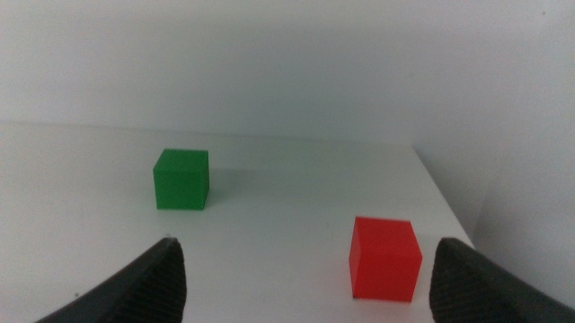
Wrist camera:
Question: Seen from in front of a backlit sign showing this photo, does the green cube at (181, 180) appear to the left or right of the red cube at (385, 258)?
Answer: left

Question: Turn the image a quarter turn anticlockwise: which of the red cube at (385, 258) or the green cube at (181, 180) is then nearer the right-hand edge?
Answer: the red cube

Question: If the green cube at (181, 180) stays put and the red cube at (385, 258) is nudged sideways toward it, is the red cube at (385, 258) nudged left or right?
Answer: left

